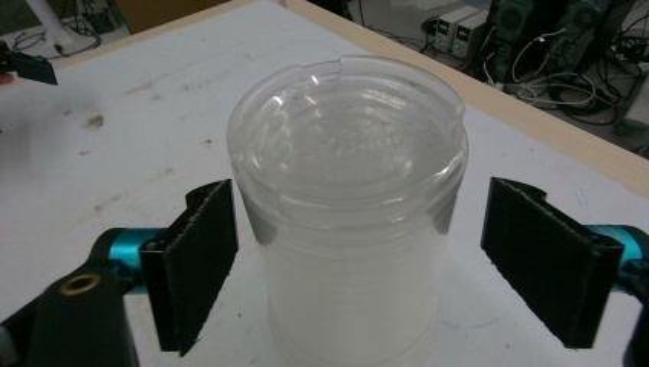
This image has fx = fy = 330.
farther object (the surface at 639,248 | the surface at 211,159)	The surface at 211,159.
the surface at 115,46 distance from lens	53.6 cm.
the surface at 176,98/the surface at 568,32 farther from lens	The surface at 568,32.
viewer distance to the surface at 553,314	7.4 cm.
